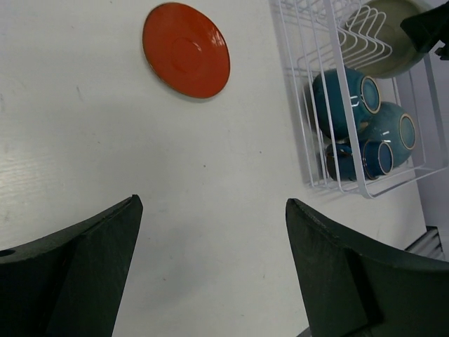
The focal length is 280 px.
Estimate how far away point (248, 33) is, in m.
0.420
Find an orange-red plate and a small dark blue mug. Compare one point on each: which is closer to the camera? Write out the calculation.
Orange-red plate: at (184, 45), depth ≈ 34.5 cm
Small dark blue mug: at (376, 154), depth ≈ 39.6 cm
Depths: 34.5 < 39.6
Answer: orange-red plate
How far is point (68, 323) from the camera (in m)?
0.082
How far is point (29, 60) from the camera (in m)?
0.259
